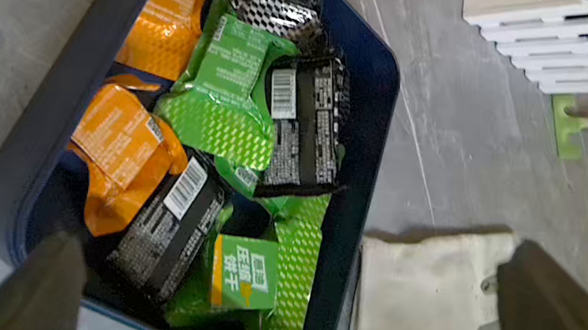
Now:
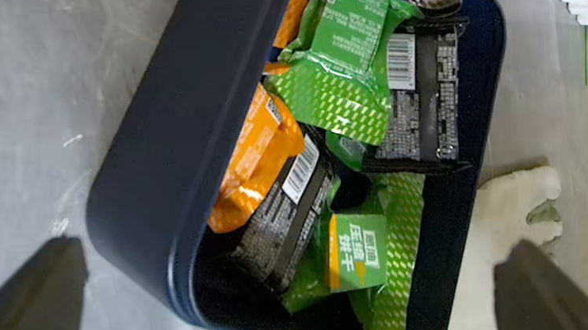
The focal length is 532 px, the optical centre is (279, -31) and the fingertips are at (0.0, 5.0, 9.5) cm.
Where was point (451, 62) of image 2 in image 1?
[326, 92]
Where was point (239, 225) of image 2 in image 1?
[116, 230]
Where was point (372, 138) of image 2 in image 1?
[257, 163]
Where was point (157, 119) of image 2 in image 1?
[30, 120]
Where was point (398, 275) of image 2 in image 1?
[291, 304]
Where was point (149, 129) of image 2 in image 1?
[23, 128]
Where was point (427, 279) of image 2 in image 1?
[324, 311]
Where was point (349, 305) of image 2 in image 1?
out of view
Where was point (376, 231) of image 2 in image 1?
[265, 256]
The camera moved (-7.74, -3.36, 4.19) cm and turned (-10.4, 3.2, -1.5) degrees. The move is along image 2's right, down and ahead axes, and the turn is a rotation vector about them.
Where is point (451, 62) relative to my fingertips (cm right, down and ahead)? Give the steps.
Match in image 1: (326, 92)
Lens distortion: small
With the camera's turn undone = (326, 92) rotated by (10.4, -3.2, 1.5) degrees = (293, -6)
Shift in x = 293 - 451 = -158 px
Pixels from centre = 293 - 279 = 14 px
Depth = (focal length · move right - pixels from centre · move ahead) / shift = (532 · (-7.74) - 14 · 4.19) / (-158) = (-4117.68 - 58.66) / (-158) = -4176.34 / (-158) = 26.4 cm
Right of the camera ≈ 8.5 cm
Down from the camera ≈ 4.3 cm
From the fingertips = (right, down, depth) - fingertips = (8.5, 4.3, 26.4) - (0.0, 5.0, 9.5) = (8.5, -0.7, 16.9) cm
Between the fingers? no
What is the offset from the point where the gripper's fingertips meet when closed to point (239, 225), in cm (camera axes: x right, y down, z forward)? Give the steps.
Match in image 1: (116, 230)
Lens distortion: small
With the camera's turn undone = (116, 230) rotated by (10.4, -3.2, 1.5) degrees = (90, 118)
Shift in x = 90 - 239 = -149 px
Pixels from centre = 90 - 279 = -189 px
Depth = (focal length · move right - pixels from centre · move ahead) / shift = (532 · (-7.74) - (-189) · 4.19) / (-149) = (-4117.68 - (-791.91)) / (-149) = -3325.77 / (-149) = 22.3 cm
Right of the camera ≈ -1.7 cm
Down from the camera ≈ 10.1 cm
From the fingertips = (right, down, depth) - fingertips = (-1.7, 10.1, 22.3) - (0.0, 5.0, 9.5) = (-1.7, 5.1, 12.8) cm
Between the fingers? no
